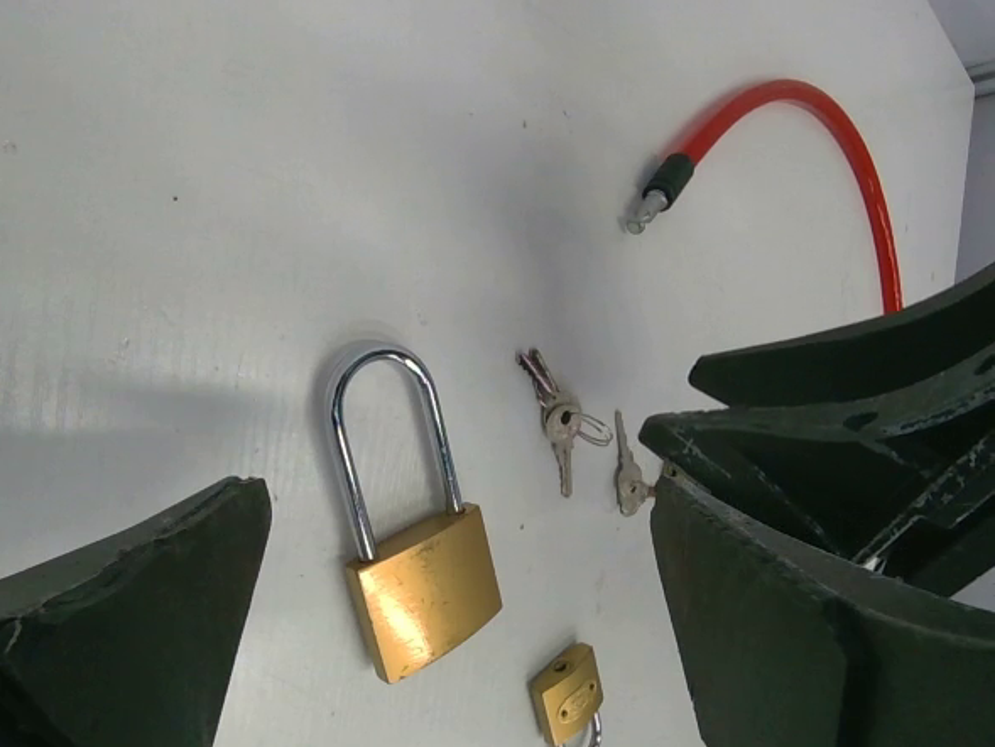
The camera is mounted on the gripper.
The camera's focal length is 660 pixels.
Q: How far should I advance the hand so its fingertips are level with the smaller brass padlock at x=568, y=693 in inches? Tell me briefly.
A: Approximately 0.4 inches.
Q: What distance is the thin steel shackle at x=362, y=354 from the robot's fingertips in inches? Answer in a sentence.
A: The gap is 3.5 inches.
Q: How far in front of the end effector tip, along its axis, is the key at x=632, y=490 in inches? Tell me briefly.
A: 4.0 inches along the approach axis.
Q: Distance the end effector must still advance to draw even with the long-shackled padlock at x=423, y=587 in inches? Tell me briefly.
A: Roughly 0.8 inches.
